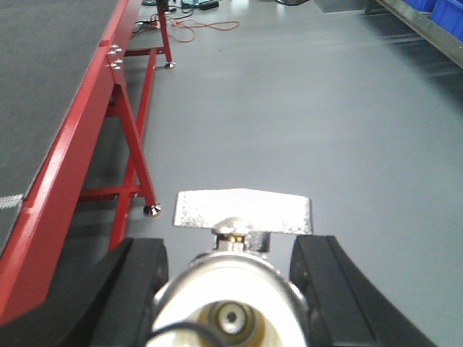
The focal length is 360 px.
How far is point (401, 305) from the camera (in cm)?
121.6
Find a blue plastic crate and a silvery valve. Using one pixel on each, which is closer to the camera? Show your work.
Blue plastic crate: pixel (447, 14), depth ≈ 188.4 cm
Silvery valve: pixel (241, 217), depth ≈ 21.5 cm
Compare the depths: 21.5 < 188.4
Closer to the camera: silvery valve
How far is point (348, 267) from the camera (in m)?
0.102
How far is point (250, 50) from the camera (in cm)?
255.5
